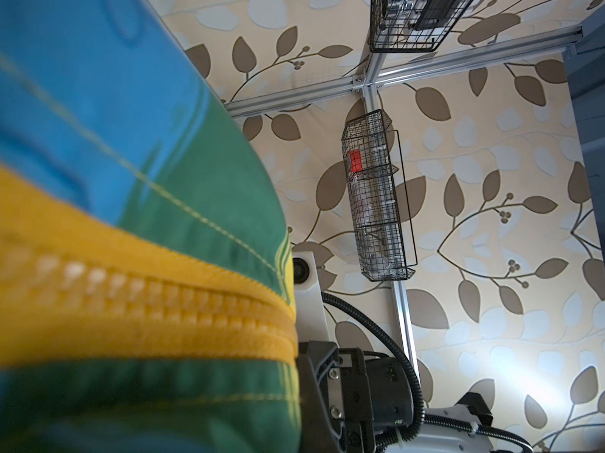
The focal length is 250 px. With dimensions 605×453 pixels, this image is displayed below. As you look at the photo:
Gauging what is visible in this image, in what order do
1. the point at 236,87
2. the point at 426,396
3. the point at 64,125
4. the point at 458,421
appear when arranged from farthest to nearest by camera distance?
the point at 426,396 → the point at 236,87 → the point at 458,421 → the point at 64,125

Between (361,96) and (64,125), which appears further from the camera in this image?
(361,96)

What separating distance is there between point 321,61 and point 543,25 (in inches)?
21.79

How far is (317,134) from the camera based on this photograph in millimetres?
759

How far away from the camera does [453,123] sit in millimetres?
741

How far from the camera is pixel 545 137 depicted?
2.403 ft

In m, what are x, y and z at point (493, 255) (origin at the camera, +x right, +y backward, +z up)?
(0.517, -0.726, -0.073)

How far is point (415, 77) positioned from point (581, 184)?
0.512 m

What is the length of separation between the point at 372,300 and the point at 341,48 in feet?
2.021

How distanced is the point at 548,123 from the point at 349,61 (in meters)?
0.567

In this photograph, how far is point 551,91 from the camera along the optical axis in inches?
29.01

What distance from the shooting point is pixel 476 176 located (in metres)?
0.734

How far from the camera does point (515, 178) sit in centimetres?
73.1

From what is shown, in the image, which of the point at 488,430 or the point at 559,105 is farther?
the point at 559,105

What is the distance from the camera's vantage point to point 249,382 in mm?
69

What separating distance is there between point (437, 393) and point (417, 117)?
72.2 cm

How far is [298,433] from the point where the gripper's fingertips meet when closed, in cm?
2.6

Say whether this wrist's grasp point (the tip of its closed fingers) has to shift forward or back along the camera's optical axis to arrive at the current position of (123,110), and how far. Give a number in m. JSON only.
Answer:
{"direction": "back", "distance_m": 0.049}

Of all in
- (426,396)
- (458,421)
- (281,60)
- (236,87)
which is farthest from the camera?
(426,396)

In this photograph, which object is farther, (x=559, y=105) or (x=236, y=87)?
(x=559, y=105)

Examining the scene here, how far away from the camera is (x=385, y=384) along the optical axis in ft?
0.798

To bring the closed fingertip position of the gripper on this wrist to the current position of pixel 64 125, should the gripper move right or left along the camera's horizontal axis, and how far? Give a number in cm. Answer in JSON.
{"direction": "left", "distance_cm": 3.2}

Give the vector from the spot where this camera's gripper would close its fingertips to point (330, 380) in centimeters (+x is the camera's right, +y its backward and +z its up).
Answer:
(2.8, -10.1, -5.9)

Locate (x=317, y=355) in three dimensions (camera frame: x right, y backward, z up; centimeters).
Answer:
(1.0, -18.4, -8.8)

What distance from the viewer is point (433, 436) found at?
1.065 feet

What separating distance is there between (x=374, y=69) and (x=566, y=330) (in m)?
0.815

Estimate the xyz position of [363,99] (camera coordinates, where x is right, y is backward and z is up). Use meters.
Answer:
(0.172, -0.741, 0.342)
